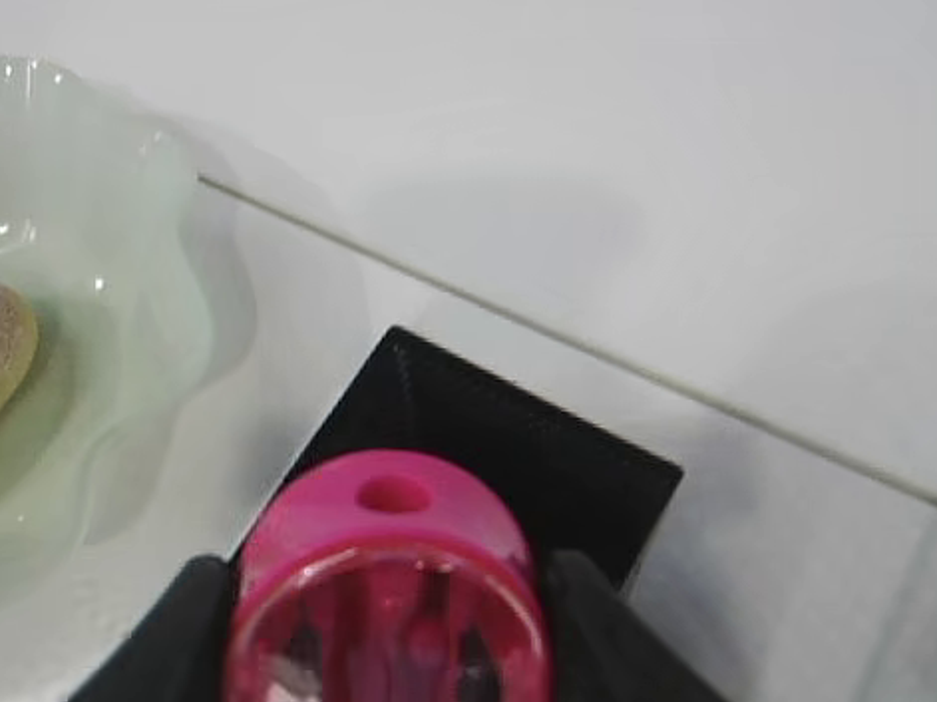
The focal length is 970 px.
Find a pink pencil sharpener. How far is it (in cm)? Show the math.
Location: (388, 679)
Edges: (233, 628), (542, 628)
Apparent size = 542 - 233 = 309 px
Real size ≈ 3.2 cm
Depth = focal length · real size / apparent size = 970 · 3.2 / 309 = 10.0 cm
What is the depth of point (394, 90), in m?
0.40
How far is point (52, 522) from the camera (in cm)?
31.9
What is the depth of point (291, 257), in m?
0.37
